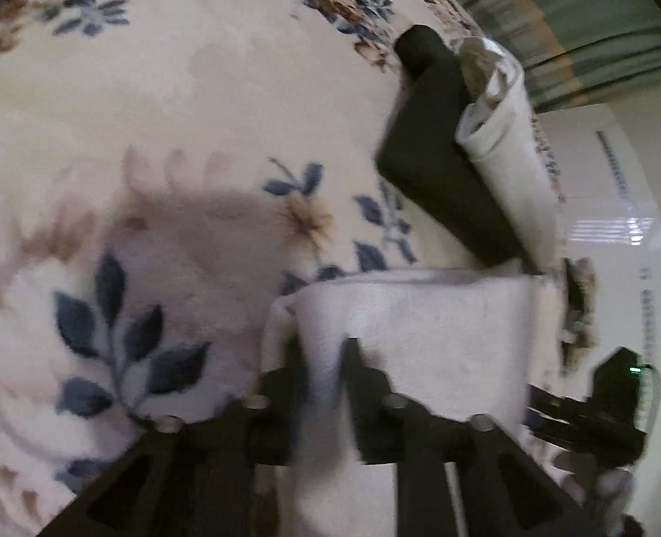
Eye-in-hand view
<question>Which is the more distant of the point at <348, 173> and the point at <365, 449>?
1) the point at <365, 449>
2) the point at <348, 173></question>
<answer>2</answer>
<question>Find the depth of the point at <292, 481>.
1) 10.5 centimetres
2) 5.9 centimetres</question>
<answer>1</answer>
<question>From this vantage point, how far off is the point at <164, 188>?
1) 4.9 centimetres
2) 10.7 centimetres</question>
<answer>2</answer>
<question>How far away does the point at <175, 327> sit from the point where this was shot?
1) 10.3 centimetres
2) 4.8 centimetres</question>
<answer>1</answer>
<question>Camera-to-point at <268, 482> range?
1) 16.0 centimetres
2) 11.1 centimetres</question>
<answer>2</answer>
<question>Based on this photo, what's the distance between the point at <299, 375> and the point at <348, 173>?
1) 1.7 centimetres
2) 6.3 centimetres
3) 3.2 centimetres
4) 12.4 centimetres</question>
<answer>4</answer>
